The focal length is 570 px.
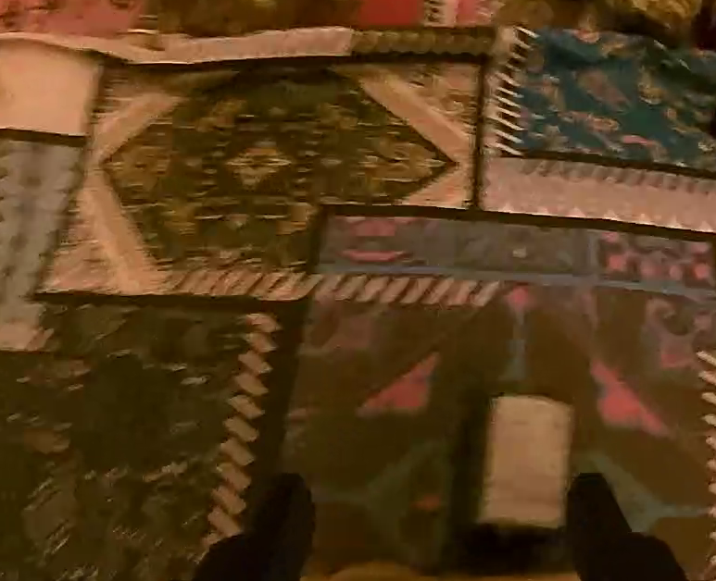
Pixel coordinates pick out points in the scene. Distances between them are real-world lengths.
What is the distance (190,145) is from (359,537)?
9.08 inches

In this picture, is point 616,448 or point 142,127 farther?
point 142,127

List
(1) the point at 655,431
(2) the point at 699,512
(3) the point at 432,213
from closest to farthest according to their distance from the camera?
(2) the point at 699,512
(1) the point at 655,431
(3) the point at 432,213

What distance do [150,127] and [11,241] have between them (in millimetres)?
108

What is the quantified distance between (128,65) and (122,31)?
0.039 meters

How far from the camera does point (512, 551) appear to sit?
0.184 m

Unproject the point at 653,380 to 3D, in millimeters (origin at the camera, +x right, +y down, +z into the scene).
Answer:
(120, 36, 208)

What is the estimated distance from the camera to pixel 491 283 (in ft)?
0.794

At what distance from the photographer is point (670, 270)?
0.765ft

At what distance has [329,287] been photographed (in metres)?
0.253

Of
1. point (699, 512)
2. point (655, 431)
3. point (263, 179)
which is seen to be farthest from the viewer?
point (263, 179)

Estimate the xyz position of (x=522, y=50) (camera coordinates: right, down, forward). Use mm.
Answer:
(88, -138, 292)

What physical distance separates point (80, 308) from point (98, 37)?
0.182 metres

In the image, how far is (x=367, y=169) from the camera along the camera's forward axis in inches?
11.26

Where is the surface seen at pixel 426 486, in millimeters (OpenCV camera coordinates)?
(25, 73, 202)

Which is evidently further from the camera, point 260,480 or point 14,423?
point 14,423

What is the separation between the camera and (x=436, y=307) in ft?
0.787

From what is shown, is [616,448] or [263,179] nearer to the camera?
[616,448]

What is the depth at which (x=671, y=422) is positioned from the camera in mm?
198

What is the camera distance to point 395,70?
1.051 feet

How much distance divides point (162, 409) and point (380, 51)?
209mm

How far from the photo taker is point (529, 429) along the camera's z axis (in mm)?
169

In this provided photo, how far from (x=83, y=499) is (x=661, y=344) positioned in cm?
26.0
